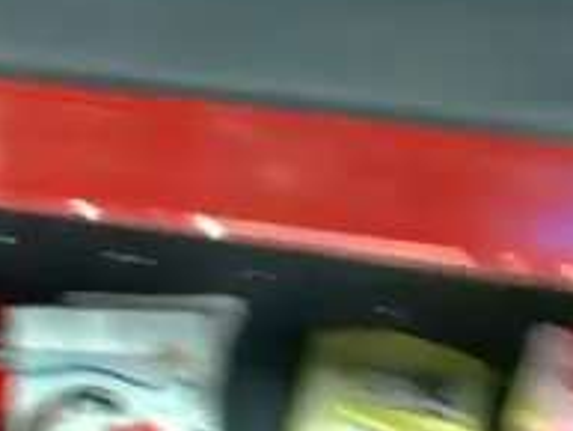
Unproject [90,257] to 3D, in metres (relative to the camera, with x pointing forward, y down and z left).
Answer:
(0.788, 0.035, 0.159)

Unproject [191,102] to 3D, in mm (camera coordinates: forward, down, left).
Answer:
(296, -33, 29)

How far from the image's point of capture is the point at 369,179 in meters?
0.295

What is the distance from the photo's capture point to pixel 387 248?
0.986ft

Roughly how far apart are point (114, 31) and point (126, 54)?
18mm

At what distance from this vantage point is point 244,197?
30.1 centimetres

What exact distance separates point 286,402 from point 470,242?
1.504 feet

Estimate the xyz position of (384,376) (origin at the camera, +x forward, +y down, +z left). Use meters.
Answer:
(0.733, 0.121, -0.073)

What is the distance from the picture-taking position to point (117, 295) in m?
0.806

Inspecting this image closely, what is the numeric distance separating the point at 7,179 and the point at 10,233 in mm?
497

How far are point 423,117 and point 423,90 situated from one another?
0.050 feet

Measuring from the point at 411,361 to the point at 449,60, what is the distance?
0.461 metres

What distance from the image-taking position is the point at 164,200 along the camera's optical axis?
0.304m

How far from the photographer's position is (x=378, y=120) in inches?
11.47

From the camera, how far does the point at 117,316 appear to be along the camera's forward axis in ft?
2.363

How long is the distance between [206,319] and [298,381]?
0.281ft

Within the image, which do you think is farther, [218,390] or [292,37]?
[218,390]

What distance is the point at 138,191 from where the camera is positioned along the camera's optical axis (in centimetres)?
30.4

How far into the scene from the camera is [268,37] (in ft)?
1.079
